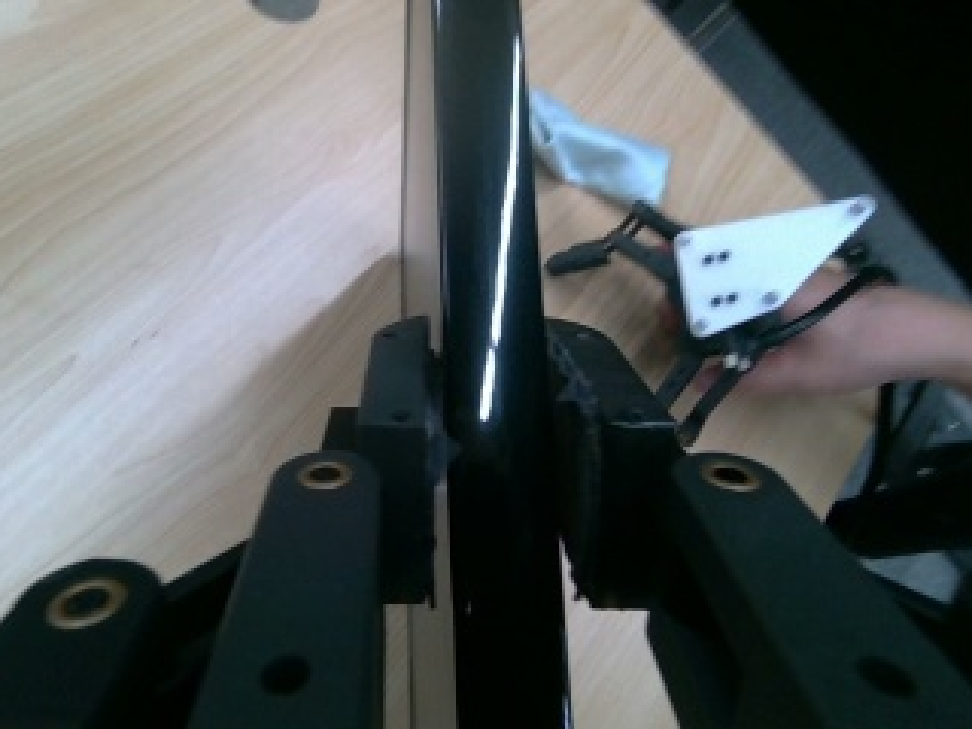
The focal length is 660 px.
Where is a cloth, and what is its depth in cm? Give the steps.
Pixel: (599, 159)
Edges: (577, 184), (603, 129)
Size in the image = √((603 − 577)² + (184 − 129)²) = 61 px
Physical size ≈ 3.9 cm
Depth = focal length × physical size / size in the image = 660 × 3.9 / 61 = 42.2 cm
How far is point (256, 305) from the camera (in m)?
0.366
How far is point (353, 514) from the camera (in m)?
0.070
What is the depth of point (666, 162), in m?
0.452
